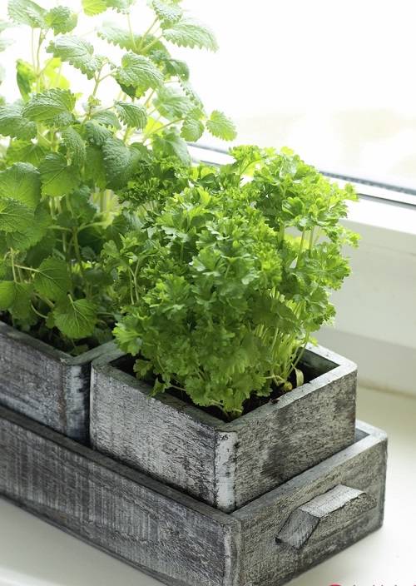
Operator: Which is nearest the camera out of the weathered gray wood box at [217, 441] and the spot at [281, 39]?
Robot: The weathered gray wood box at [217, 441]
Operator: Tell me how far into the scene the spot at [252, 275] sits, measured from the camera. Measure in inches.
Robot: 31.6 in
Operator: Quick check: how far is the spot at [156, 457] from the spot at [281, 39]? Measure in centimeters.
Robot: 44.4 cm
